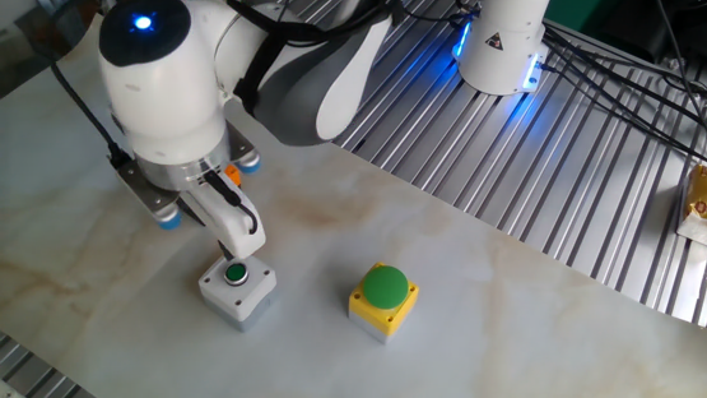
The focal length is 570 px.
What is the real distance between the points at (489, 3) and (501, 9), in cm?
2.8
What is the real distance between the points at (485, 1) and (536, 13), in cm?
9.3
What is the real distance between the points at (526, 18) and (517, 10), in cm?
2.5
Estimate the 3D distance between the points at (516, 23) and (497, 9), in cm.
4.2
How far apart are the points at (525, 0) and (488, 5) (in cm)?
7.5
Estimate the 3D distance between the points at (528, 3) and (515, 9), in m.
0.02
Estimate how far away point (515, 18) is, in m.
1.00
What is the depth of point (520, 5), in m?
0.98
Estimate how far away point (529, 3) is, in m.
0.97
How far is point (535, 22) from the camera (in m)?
1.02
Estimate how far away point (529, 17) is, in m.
1.00
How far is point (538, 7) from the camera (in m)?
0.99
